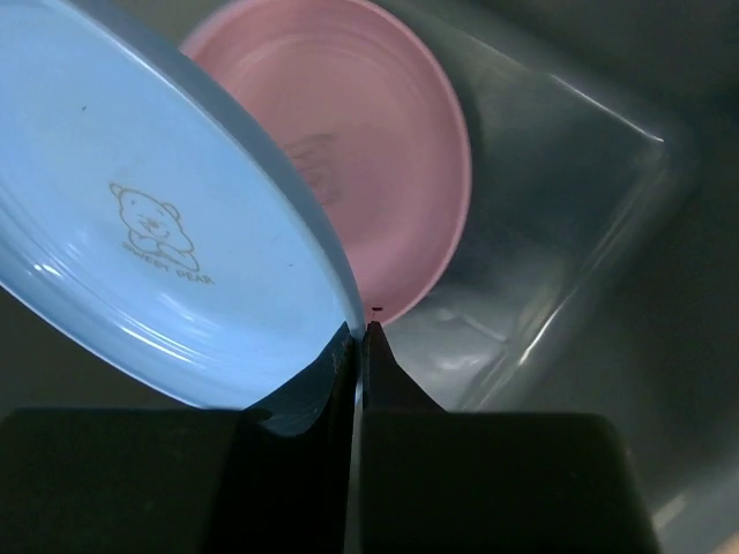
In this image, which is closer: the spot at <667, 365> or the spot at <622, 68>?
the spot at <667, 365>

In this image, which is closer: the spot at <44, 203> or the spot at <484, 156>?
the spot at <44, 203>

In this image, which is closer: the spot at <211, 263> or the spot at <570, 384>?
the spot at <211, 263>

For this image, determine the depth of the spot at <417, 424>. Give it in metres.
0.034 meters

